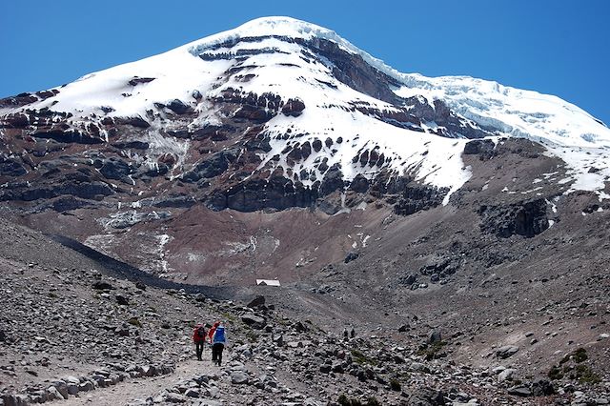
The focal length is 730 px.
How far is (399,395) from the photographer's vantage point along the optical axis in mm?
37250

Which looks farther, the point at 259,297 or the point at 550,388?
the point at 259,297

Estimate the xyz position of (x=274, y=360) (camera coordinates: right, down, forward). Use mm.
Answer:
(-1554, 7914, 36844)

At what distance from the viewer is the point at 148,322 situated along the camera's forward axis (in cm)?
4125

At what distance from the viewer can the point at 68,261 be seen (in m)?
75.9

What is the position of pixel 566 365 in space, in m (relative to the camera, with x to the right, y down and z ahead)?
(15.35, 9.54, 43.09)

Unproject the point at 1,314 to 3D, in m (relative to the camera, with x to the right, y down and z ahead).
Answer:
(-13.03, 4.81, 31.52)

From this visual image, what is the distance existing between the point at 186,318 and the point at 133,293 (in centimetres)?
442

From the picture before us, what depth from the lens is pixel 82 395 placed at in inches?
937

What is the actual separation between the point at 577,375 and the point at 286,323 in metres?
23.1

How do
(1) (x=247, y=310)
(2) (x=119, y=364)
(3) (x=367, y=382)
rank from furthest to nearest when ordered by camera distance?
(1) (x=247, y=310), (3) (x=367, y=382), (2) (x=119, y=364)

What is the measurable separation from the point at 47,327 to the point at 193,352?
810 centimetres

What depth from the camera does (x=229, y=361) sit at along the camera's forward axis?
34.2 metres

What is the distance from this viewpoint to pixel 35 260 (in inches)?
2596

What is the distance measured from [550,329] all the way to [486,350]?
5.72m

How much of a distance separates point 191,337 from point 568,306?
108 ft

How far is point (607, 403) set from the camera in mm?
35250

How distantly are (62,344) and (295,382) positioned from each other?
33.4 ft

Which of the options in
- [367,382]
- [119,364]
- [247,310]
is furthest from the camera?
[247,310]

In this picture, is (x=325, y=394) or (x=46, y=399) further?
(x=325, y=394)

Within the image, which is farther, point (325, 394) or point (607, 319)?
point (607, 319)

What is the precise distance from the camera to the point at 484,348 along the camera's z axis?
5712 centimetres

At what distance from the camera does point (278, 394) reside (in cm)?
2912
